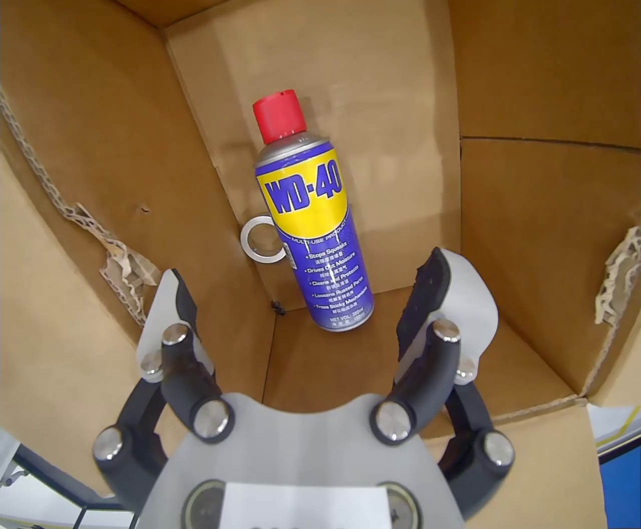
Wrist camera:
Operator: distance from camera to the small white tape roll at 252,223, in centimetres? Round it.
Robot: 23 cm
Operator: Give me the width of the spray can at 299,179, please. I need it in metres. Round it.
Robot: 0.06 m
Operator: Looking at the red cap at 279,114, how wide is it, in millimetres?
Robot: 30 mm
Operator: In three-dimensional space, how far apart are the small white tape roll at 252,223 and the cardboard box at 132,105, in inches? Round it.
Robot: 5 in
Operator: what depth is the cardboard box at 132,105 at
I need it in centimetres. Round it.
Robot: 13 cm
